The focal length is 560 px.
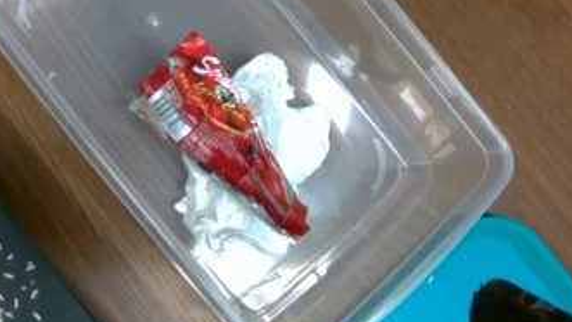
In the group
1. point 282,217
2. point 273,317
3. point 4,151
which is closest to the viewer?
point 282,217

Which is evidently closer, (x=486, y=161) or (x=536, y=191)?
(x=486, y=161)

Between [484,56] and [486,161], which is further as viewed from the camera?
[484,56]

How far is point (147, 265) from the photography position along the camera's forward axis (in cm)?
38.4

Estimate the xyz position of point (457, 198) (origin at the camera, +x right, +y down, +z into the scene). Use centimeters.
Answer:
(10.2, 2.2, 36.4)

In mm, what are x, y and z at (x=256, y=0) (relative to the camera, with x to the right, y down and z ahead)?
(-23, -120, 414)

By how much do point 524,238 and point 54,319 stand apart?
0.345 meters

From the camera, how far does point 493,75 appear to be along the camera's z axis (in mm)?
471

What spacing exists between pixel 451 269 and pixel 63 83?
0.313 meters

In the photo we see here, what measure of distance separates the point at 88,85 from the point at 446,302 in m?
0.302

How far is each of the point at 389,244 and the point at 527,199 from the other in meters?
0.129

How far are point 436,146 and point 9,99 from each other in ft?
0.966

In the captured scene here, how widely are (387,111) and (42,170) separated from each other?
0.250 m

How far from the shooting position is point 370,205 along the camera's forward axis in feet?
1.412

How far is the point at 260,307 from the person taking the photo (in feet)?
1.324

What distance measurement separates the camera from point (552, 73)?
1.598 ft

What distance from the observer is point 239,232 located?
0.355 metres

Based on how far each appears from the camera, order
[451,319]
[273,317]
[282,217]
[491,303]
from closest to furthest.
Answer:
[491,303], [282,217], [273,317], [451,319]

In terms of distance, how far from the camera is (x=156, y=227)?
313 mm

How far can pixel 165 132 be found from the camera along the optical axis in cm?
33.7

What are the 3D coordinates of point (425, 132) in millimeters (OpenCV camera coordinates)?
(94, -21, 402)

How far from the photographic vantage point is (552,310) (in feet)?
0.289

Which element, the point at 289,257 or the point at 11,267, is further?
the point at 289,257
